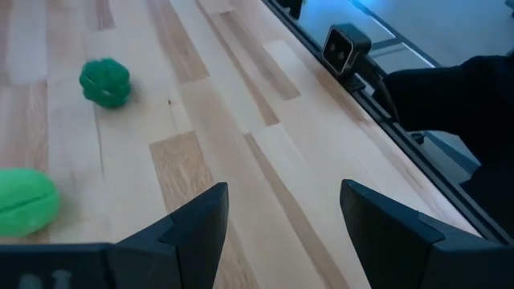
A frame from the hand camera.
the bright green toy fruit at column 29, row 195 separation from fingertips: 191 mm.
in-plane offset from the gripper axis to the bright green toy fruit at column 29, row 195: Left by 175 mm and down by 40 mm.
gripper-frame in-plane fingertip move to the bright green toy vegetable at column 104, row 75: Left by 165 mm and up by 35 mm.
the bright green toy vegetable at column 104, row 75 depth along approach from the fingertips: 169 mm.
